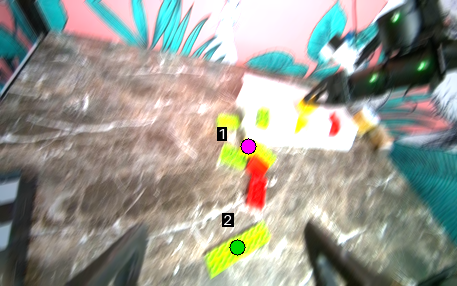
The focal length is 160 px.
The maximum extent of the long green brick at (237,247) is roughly 6.3 cm.
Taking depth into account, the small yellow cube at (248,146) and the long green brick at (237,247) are 19.3 cm apart.
